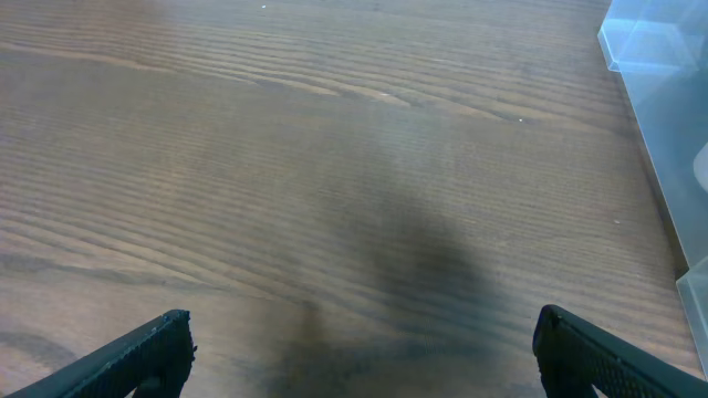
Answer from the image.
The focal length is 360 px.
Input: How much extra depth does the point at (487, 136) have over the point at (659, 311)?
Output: That's about 8.0 cm.
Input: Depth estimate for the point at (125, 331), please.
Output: Somewhere near 19.7 cm.
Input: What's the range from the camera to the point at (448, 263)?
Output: 21.8 cm from the camera.
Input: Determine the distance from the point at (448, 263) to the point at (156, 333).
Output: That's roughly 17.1 cm.
